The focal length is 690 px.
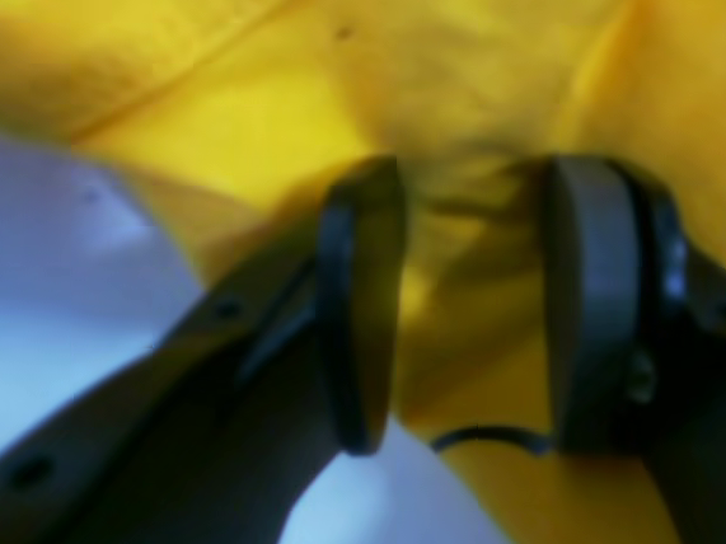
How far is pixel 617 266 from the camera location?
0.264ft

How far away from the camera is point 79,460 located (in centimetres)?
6.4

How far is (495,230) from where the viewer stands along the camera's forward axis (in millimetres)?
113

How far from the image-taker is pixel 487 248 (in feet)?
0.37

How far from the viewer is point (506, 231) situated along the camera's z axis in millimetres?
112

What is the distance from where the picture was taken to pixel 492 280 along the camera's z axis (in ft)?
0.37

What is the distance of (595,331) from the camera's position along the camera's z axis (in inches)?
3.21

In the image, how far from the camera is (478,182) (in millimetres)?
112

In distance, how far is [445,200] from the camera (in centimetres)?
11.3
